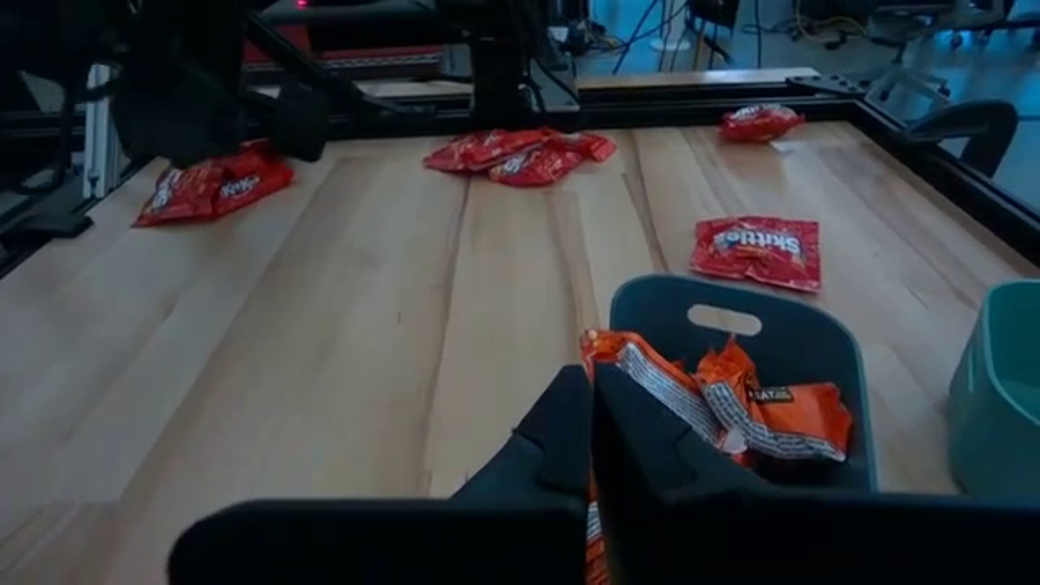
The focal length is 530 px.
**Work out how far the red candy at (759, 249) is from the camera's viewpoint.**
13.9 in

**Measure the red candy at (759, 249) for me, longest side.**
3.2 in

